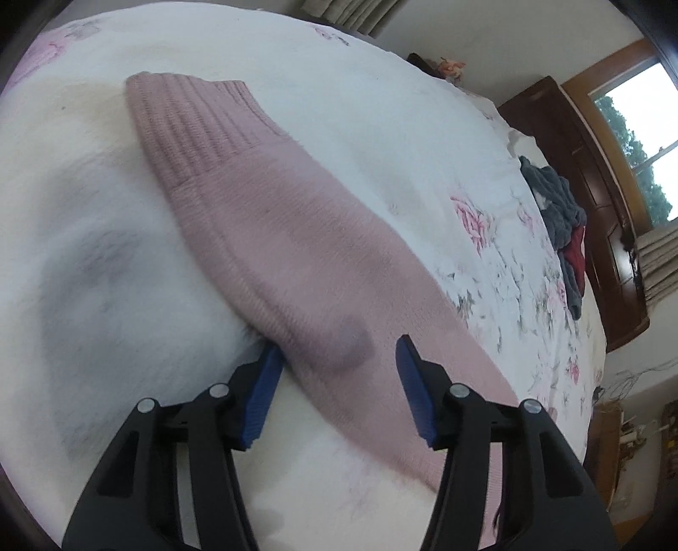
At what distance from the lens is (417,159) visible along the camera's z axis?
0.267 m

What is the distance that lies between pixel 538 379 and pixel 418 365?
431mm

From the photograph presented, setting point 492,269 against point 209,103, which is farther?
point 492,269

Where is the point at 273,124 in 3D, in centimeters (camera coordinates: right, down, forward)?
(-4.5, -10.5, 15.1)

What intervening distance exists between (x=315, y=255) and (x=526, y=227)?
623 millimetres

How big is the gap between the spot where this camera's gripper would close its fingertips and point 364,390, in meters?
0.031

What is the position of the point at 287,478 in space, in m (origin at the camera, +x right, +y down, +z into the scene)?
(-0.025, 0.096, 0.097)

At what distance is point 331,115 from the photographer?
193mm

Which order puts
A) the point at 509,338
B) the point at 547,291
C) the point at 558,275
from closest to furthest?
the point at 509,338
the point at 547,291
the point at 558,275

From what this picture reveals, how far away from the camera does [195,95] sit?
115mm

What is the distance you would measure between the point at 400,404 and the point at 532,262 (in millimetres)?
525

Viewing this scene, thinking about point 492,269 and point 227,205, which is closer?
point 227,205

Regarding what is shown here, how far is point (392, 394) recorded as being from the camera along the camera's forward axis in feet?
0.476

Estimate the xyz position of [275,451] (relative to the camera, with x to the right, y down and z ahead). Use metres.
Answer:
(-0.030, 0.081, 0.100)

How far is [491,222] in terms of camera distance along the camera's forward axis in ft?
1.215

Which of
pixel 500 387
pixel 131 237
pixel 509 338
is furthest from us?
pixel 509 338

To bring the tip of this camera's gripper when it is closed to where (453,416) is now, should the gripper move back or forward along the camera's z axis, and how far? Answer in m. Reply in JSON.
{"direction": "back", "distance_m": 0.064}

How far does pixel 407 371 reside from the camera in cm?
10.2

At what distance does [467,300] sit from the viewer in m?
0.231

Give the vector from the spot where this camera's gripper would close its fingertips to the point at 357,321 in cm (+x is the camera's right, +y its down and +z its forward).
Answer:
(1.0, -1.1, 1.3)

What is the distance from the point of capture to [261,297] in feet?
0.381

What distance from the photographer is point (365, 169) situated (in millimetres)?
197

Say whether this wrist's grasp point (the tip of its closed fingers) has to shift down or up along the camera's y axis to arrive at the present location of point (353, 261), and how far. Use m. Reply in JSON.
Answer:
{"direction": "up", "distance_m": 0.045}

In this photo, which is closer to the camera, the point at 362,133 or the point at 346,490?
the point at 346,490

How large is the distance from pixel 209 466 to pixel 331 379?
87mm

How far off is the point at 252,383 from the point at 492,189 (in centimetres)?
53.4

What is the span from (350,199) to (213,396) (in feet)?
0.471
